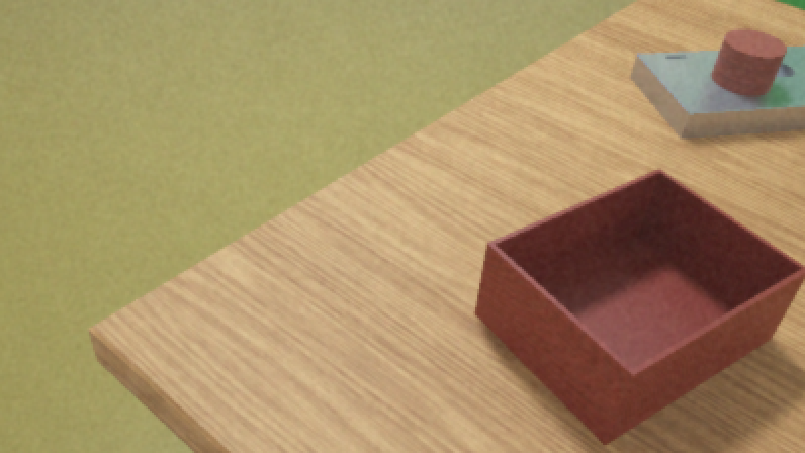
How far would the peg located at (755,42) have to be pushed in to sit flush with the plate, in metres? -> 0.033 m
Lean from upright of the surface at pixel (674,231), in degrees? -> 0 degrees
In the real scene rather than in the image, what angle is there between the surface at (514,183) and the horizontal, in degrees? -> 0 degrees
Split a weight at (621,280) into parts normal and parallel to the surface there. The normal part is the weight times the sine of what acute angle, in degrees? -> 90 degrees
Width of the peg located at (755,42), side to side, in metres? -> 0.046 m
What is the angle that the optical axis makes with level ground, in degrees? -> 40 degrees
